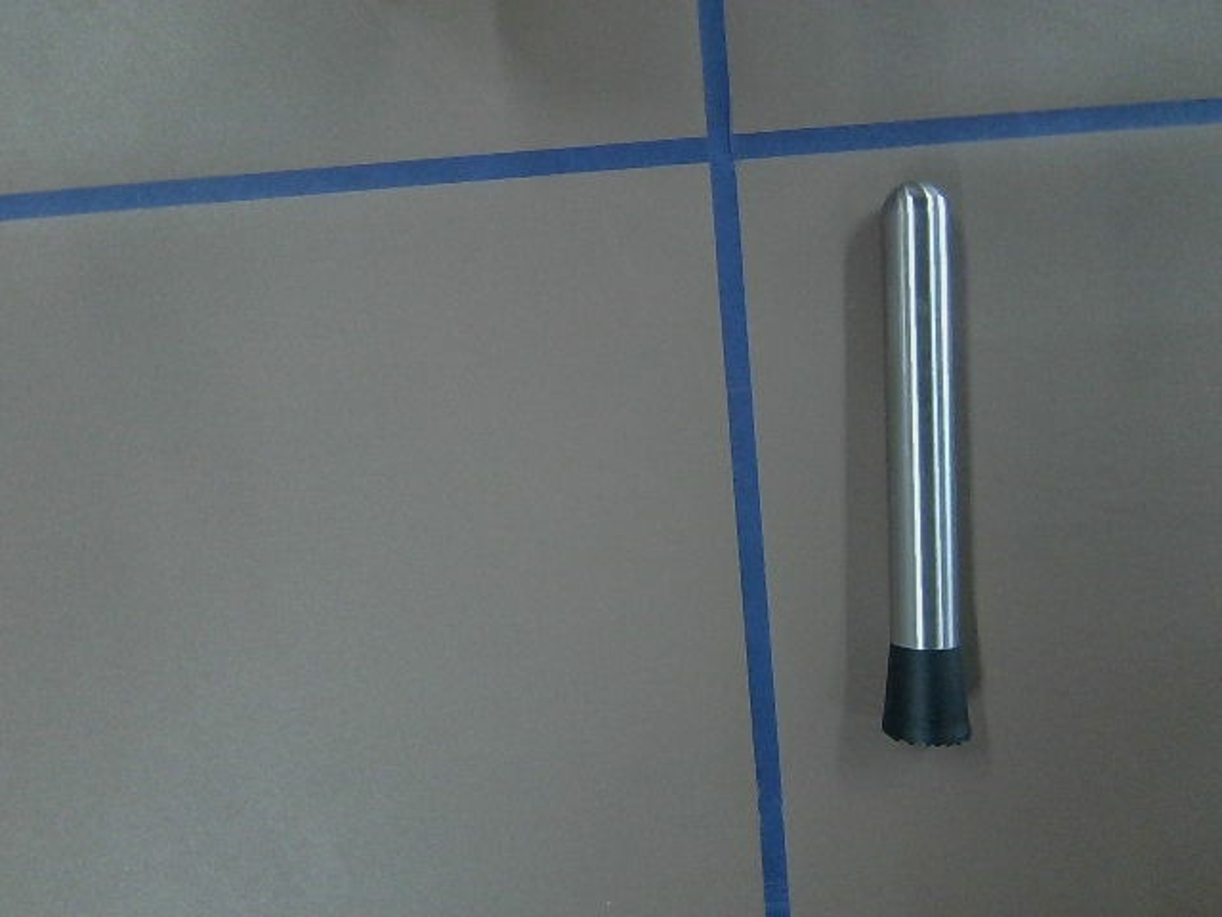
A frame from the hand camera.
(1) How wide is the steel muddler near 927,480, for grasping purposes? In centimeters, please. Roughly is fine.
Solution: Roughly 3cm.
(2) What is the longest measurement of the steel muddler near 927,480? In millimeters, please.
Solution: close to 209mm
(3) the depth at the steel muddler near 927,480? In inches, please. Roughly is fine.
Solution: 13in.
